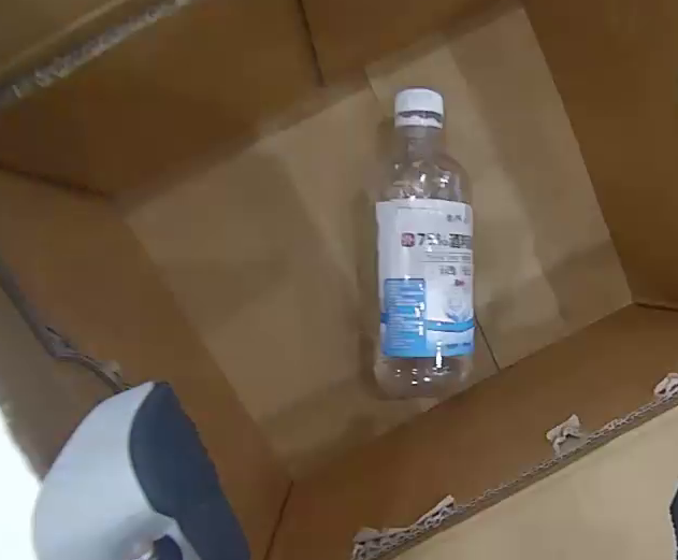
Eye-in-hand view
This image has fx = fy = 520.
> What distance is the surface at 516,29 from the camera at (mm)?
356 millimetres
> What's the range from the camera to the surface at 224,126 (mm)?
341 millimetres
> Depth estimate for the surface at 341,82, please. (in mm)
361 millimetres
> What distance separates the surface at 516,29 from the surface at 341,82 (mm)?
120 millimetres
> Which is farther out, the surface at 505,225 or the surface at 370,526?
the surface at 505,225
